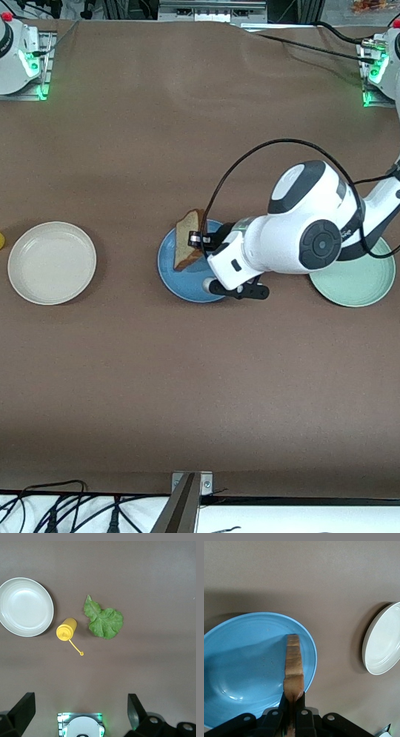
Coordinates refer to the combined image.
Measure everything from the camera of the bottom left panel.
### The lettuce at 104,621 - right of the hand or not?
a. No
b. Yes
b

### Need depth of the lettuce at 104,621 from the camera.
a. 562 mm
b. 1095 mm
a

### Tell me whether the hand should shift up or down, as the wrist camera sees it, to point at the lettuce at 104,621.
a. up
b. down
a

